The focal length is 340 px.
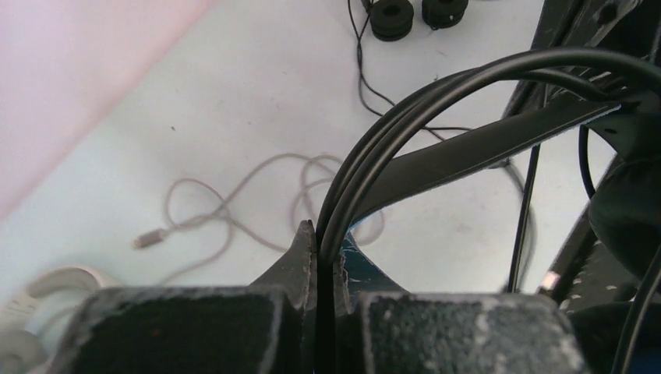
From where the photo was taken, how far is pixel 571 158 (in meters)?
0.431

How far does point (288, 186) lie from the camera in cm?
48.3

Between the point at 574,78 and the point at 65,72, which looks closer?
the point at 574,78

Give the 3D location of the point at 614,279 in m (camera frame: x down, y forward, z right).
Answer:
(0.103, 0.373, 0.317)

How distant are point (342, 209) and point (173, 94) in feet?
1.909

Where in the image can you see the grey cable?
(226, 214)

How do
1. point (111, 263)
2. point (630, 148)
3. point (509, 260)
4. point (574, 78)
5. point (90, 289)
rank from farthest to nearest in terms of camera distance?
1. point (111, 263)
2. point (90, 289)
3. point (509, 260)
4. point (630, 148)
5. point (574, 78)

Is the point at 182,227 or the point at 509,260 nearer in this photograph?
the point at 509,260

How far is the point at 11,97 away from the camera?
478 millimetres

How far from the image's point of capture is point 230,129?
1.754 ft

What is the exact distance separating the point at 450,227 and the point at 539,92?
0.865ft

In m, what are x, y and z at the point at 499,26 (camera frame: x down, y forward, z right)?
(-0.252, 0.518, 0.259)

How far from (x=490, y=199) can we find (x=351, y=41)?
334 mm

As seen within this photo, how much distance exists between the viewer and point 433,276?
409 millimetres

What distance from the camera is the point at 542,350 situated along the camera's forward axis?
31 millimetres

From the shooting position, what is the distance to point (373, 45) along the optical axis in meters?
0.545

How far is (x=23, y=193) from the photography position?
1.811 feet

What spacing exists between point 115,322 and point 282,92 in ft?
1.775
